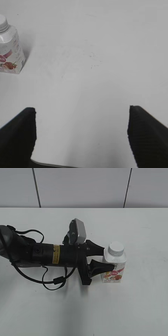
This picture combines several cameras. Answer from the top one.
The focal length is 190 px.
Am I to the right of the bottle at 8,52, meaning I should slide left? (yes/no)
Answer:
yes
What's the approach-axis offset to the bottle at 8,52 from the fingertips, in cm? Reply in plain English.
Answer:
Only counting the approach direction, the bottle at 8,52 is forward of the fingertip plane by 27.7 cm.
